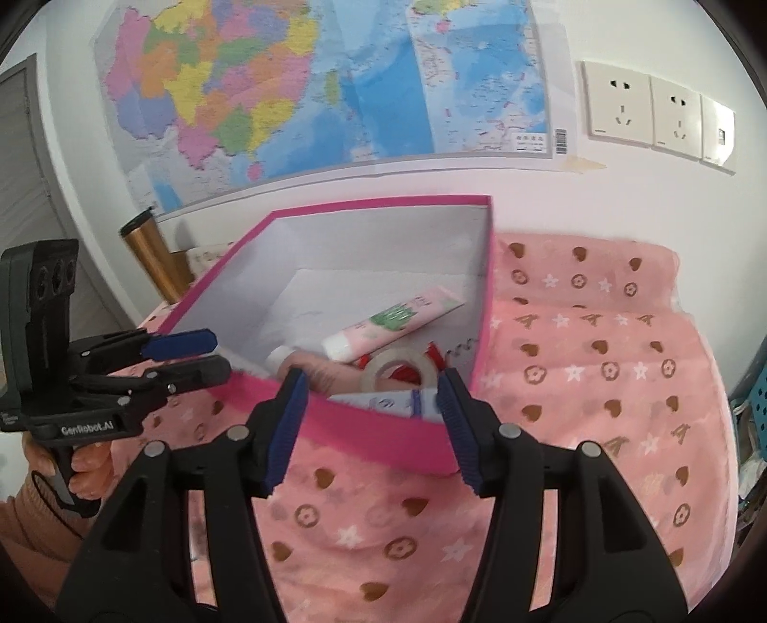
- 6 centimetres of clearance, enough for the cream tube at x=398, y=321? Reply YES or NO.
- YES
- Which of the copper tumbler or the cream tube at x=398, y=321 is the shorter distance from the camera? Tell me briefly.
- Closer: the cream tube
